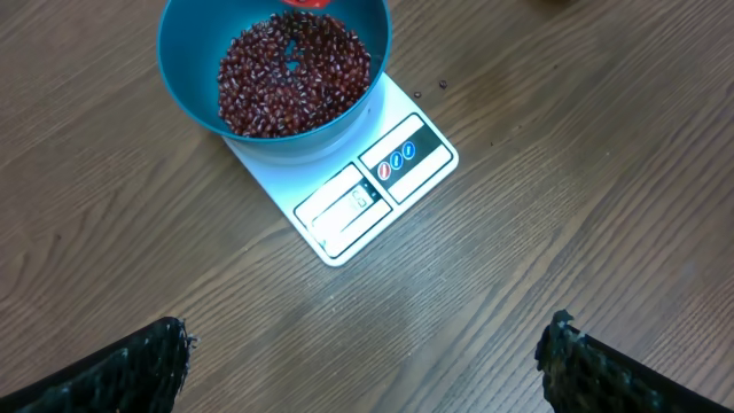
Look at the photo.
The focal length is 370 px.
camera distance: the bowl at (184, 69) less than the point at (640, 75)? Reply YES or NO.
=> YES.
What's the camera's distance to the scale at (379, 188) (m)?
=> 0.329 metres.
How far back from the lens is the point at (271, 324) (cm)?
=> 32.1 centimetres.
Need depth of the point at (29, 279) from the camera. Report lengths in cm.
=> 33.4 centimetres.
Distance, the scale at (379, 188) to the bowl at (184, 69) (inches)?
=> 7.1 inches.
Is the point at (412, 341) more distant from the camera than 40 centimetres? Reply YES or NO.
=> NO.
